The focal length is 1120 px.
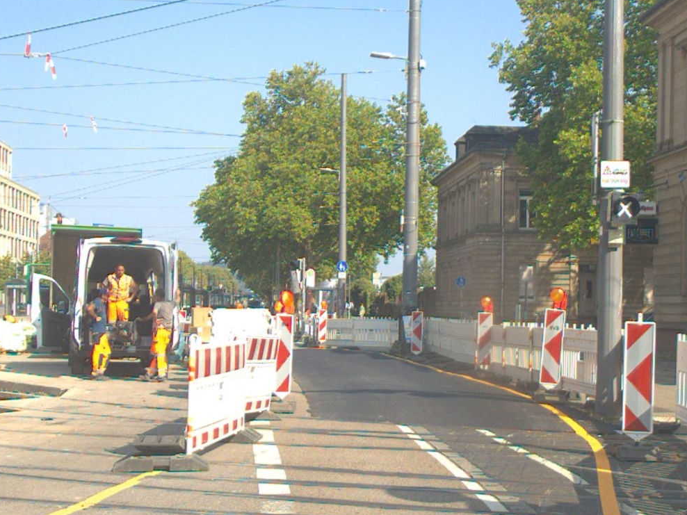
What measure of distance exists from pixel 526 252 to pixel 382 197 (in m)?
18.6

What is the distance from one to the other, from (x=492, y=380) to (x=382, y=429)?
664 cm

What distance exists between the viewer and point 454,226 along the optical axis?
7227 centimetres

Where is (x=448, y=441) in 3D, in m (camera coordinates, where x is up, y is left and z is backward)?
(-1.86, -1.12, -11.85)

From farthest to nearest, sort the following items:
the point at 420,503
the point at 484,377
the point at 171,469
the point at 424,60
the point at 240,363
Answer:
the point at 424,60
the point at 484,377
the point at 240,363
the point at 171,469
the point at 420,503

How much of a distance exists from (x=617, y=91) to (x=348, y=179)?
22.6m

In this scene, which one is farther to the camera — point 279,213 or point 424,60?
point 279,213

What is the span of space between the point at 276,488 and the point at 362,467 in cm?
130

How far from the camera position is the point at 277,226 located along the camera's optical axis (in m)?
75.8

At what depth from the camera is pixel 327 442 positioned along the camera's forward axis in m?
11.7

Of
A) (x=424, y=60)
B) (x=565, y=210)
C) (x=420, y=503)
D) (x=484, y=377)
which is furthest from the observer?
(x=565, y=210)

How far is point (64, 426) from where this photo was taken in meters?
12.9

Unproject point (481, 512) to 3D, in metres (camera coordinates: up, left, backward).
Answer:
(-1.70, -0.97, -7.77)

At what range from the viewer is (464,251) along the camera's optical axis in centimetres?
6720

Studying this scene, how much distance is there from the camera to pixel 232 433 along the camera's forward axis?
1185cm

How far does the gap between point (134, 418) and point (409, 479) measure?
18.7 ft

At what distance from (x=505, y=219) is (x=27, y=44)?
158ft

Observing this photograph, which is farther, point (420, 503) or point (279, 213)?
point (279, 213)

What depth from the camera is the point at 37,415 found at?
1421cm

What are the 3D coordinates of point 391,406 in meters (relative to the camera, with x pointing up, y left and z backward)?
(-1.92, -0.64, -15.07)

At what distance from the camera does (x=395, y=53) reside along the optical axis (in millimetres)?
34751

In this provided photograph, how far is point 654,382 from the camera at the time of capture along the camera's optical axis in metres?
10.9

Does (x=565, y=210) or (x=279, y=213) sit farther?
(x=279, y=213)
